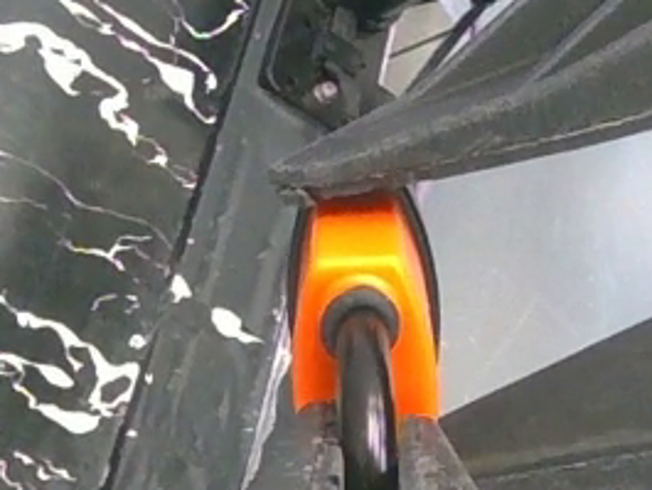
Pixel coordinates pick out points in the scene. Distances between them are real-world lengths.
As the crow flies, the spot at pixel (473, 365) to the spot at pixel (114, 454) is 9.3 inches.
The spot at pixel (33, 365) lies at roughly 17.5 inches from the camera.
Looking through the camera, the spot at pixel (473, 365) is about 24.2 inches away.
